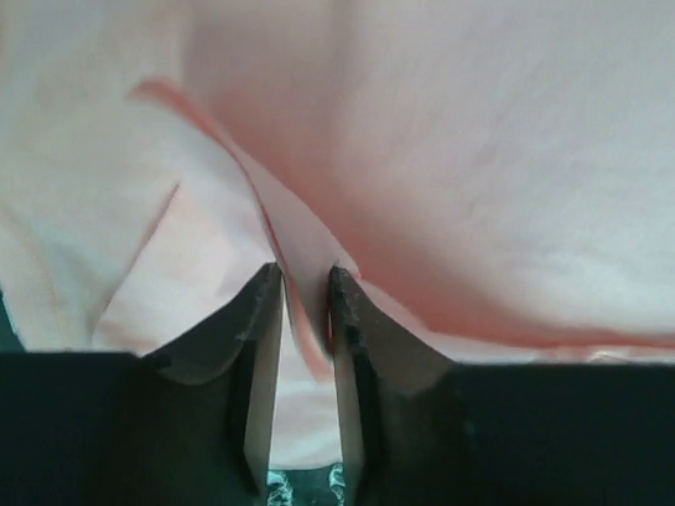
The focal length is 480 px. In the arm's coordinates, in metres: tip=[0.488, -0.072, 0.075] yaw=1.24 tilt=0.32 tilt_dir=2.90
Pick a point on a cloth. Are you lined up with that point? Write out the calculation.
Cloth: pixel (440, 103)
Going straight down, the gripper lands at: (311, 184)
Offset right in the picture: about 0.046 m
Offset up in the picture: about 0.037 m
Picture right, in the arm's axes = (cos(yaw), sin(yaw)) = (cos(1.24), sin(1.24)) = (0.325, 0.946)
Picture up, in the arm's axes = (-sin(yaw), cos(yaw)) = (-0.946, 0.325)
Move = offset right * picture right + offset up * picture up = 0.046 * (0.325, 0.946) + 0.037 * (-0.946, 0.325) = (-0.020, 0.056) m
Target = tip + move = (0.488, -0.072) + (-0.020, 0.056) = (0.468, -0.016) m
Distance to move = sqrt((-0.020)^2 + 0.056^2) = 0.059 m
Lined up (within 0.02 m)? 0.059 >= 0.02, so no
